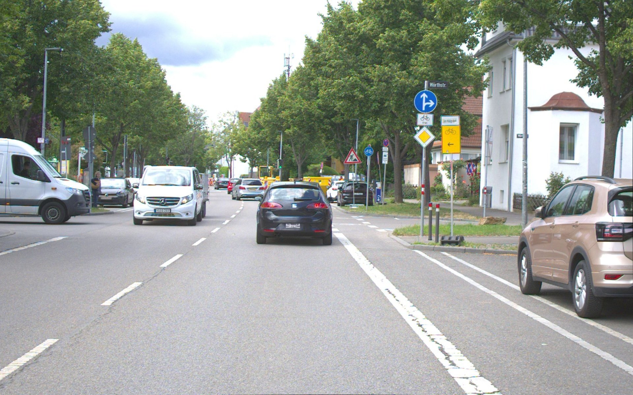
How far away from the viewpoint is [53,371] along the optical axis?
28.4 ft

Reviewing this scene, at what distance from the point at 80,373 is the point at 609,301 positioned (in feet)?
19.9

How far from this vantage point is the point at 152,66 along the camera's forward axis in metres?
72.0

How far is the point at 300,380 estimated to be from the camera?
8577 millimetres

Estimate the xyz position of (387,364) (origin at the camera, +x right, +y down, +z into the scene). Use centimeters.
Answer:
(60, 140, 927)

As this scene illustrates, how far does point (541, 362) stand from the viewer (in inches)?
371

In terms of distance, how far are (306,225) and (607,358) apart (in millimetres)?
15200

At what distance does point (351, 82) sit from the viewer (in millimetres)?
47514

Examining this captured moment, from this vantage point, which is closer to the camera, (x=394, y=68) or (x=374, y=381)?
(x=374, y=381)

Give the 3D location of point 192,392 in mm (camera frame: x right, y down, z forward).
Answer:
(-856, 1384, 7898)

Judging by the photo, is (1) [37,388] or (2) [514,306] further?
(2) [514,306]

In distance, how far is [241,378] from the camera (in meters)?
8.52

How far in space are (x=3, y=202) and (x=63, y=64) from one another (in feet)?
34.3

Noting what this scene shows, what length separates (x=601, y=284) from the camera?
12.0 m

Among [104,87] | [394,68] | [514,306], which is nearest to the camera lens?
[514,306]

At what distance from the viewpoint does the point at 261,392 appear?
794 cm

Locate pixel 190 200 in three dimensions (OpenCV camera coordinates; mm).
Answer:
(-3848, 221, 35160)

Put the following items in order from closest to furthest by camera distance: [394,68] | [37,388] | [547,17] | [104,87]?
1. [37,388]
2. [547,17]
3. [104,87]
4. [394,68]

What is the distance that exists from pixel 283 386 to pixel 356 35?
42397 mm

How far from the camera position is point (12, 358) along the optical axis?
30.3 ft

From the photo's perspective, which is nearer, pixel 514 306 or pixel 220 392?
pixel 220 392

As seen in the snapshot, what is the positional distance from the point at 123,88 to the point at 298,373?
116ft

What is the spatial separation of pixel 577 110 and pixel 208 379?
41.8 meters
